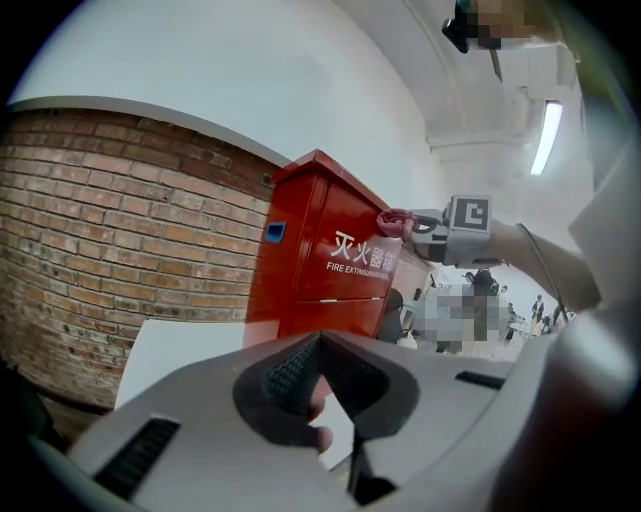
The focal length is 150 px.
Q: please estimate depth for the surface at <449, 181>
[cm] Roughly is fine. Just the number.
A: 206
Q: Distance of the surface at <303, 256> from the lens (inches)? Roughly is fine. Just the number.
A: 8
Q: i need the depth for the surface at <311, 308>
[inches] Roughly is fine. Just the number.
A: 9
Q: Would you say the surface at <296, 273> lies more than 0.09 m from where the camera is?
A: Yes.
